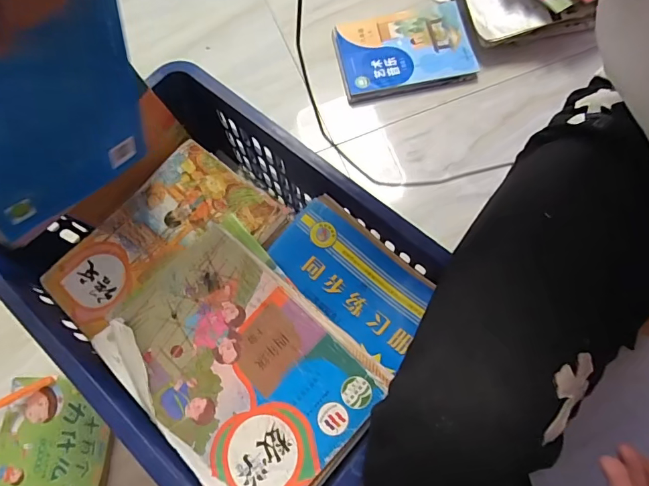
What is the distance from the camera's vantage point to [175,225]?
1.741 feet

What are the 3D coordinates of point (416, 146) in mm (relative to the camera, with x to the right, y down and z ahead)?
(176, -185, 825)

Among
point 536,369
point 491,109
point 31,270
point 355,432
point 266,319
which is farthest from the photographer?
point 491,109

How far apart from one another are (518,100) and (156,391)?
80.7cm

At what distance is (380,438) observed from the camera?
31.9cm

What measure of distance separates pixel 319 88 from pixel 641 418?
0.802m

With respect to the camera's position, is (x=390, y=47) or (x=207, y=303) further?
(x=390, y=47)

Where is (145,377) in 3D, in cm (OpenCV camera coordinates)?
(-18.1, 13.7, 42.8)

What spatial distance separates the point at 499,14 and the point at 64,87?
30.88 inches

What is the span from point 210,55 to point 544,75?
695 millimetres

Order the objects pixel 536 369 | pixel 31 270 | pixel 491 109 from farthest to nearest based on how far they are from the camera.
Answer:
pixel 491 109, pixel 31 270, pixel 536 369

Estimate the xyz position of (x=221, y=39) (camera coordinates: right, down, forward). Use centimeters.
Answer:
(-23.1, -45.6, 94.8)

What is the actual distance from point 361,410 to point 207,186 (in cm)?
32.7

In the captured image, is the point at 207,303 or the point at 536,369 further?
the point at 207,303

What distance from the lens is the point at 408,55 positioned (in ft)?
2.855

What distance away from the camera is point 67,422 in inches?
26.71

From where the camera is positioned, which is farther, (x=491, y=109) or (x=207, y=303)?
(x=491, y=109)

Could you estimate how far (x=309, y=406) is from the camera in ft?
1.349

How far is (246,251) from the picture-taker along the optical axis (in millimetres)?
467

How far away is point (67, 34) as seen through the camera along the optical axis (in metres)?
0.358

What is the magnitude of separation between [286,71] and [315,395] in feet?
2.475

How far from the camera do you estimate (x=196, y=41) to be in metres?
0.934

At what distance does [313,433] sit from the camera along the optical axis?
403mm
